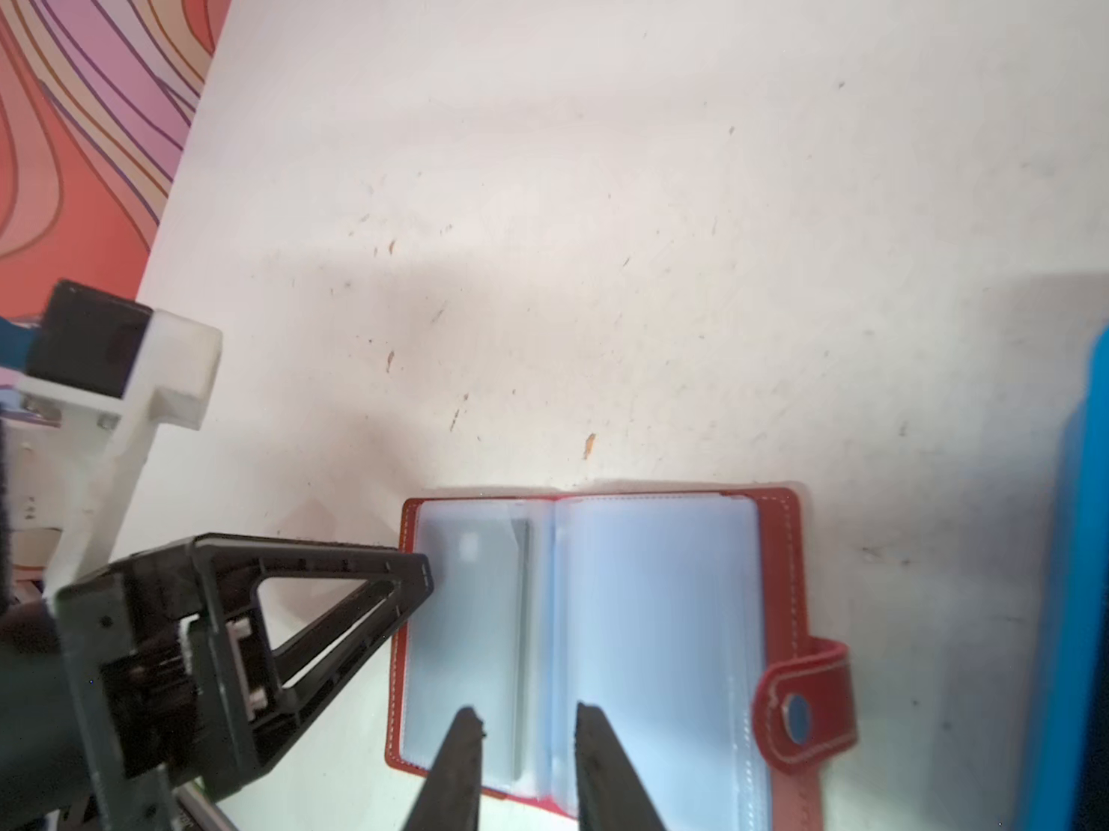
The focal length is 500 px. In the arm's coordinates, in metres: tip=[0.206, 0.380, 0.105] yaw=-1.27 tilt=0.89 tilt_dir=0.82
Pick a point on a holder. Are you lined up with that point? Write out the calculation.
Holder: pixel (649, 622)
Spot straight below the gripper: (650, 674)
Error right in the image ≈ 0.001 m
Error up in the image ≈ 0.016 m
Image right, in the arm's axes = (cos(yaw), sin(yaw)) = (cos(-1.27), sin(-1.27)) = (0.296, -0.955)
Image up, in the arm's axes = (-sin(yaw), cos(yaw)) = (0.955, 0.296)
Move = error right × image right + error up × image up = 0.001 × (0.296, -0.955) + 0.016 × (0.955, 0.296) = (0.016, 0.004) m
Goal = tip + move = (0.206, 0.380) + (0.016, 0.004) = (0.222, 0.384) m
Distance to move = √(0.016² + 0.004²) = 0.016 m
Lined up (within 0.02 m)? 0.016 < 0.02, so yes
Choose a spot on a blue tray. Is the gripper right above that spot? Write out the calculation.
Blue tray: pixel (1077, 545)
Spot straight below the gripper: (650, 674)
Error right in the image ≈ 0.097 m
Error up in the image ≈ 0.032 m
Image right, in the arm's axes = (cos(yaw), sin(yaw)) = (cos(-1.27), sin(-1.27)) = (0.296, -0.955)
Image up, in the arm's axes = (-sin(yaw), cos(yaw)) = (0.955, 0.296)
Move = error right × image right + error up × image up = 0.097 × (0.296, -0.955) + 0.032 × (0.955, 0.296) = (0.059, -0.083) m
Goal = tip + move = (0.206, 0.380) + (0.059, -0.083) = (0.265, 0.297) m
Distance to move = √(0.059² + (-0.083)²) = 0.102 m
Lined up (within 0.02 m)? 0.102 ≥ 0.02, so no
